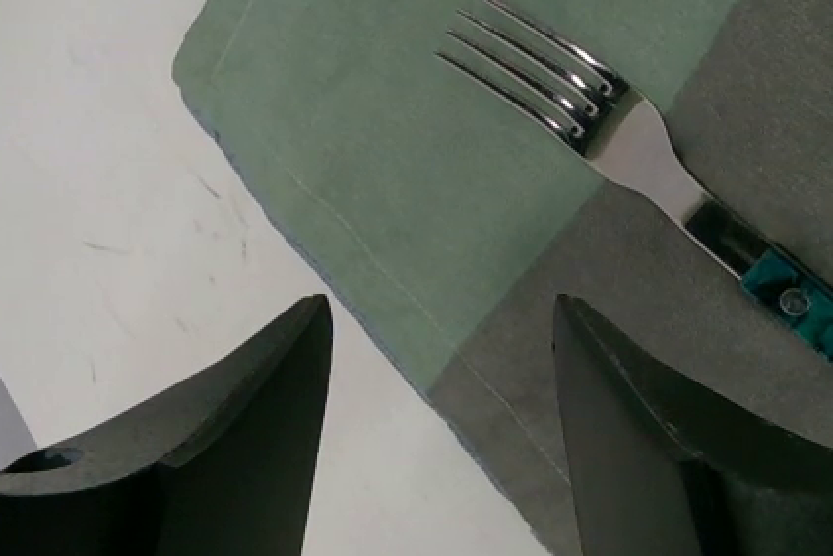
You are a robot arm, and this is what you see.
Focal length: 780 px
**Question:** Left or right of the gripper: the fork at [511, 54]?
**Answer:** Right!

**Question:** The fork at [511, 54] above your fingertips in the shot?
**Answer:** Yes.

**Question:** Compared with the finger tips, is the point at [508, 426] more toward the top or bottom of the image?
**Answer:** The point at [508, 426] is closer to the bottom edge than the finger tips.

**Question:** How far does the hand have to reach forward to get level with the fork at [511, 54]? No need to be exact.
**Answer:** The fork at [511, 54]: 9cm.

